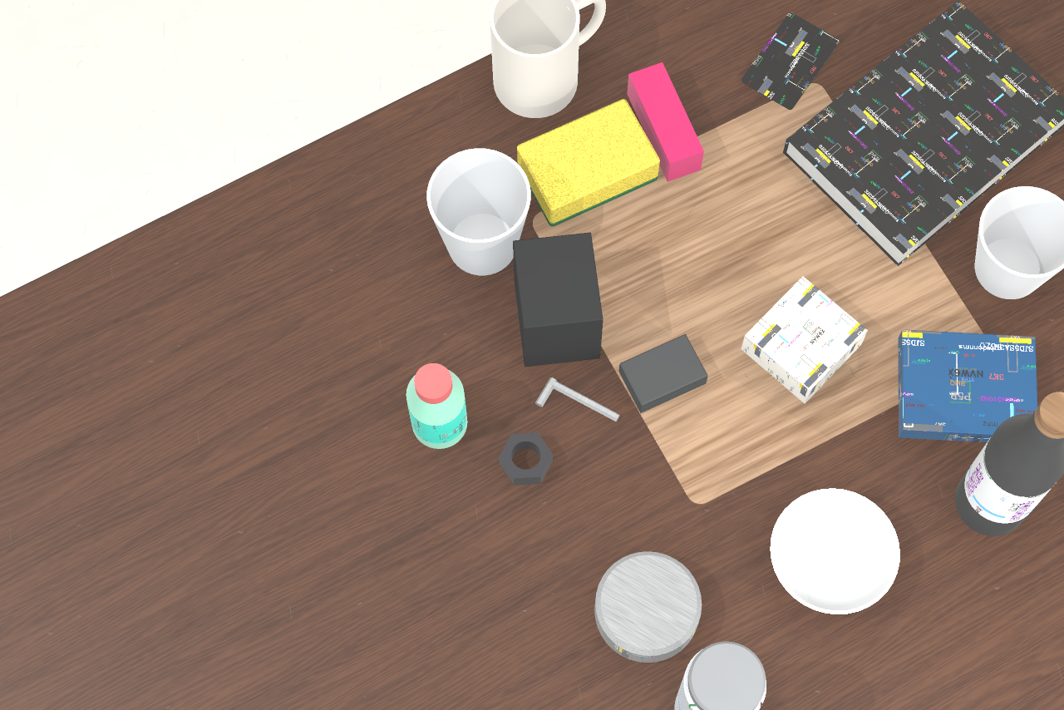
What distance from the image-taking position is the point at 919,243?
1.67m

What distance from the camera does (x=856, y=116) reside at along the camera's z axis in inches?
66.69

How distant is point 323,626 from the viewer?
1.57 metres

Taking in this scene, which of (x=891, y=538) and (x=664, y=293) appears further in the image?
(x=664, y=293)

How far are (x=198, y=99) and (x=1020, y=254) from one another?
1.40 meters

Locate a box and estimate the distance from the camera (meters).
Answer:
[558, 299], 1.565 meters

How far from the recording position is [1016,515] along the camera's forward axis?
153.3cm

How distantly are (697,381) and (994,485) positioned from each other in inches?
10.43

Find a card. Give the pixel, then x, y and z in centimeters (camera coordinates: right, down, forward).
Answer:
(790, 61), at (23.3, -26.6, 174.3)

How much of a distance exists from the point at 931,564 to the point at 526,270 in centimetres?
41.0

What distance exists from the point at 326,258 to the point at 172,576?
12.04 inches

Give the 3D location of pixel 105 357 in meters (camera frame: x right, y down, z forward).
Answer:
(-0.365, 0.002, 1.650)

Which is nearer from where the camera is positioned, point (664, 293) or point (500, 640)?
point (500, 640)

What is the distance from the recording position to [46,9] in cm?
276.6

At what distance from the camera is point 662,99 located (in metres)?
1.69

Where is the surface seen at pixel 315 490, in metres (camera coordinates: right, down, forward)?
(-0.181, 0.113, 1.607)

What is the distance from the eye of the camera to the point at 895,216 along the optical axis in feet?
5.45

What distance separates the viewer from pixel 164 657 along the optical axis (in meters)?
1.56
